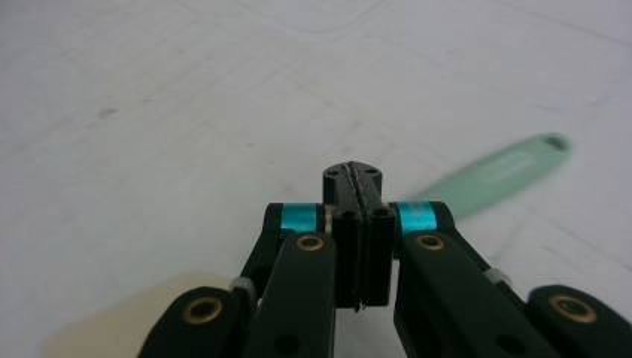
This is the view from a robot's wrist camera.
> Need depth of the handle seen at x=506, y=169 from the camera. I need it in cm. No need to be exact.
About 13 centimeters from the camera.
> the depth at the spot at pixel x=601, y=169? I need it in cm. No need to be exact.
Around 13 centimeters.
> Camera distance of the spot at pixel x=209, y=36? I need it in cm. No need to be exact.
Maybe 19 centimeters.
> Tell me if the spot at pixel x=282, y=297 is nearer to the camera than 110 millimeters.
yes
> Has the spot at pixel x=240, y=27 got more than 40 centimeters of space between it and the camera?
no
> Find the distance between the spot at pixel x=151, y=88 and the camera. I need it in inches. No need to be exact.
It's about 7 inches away.
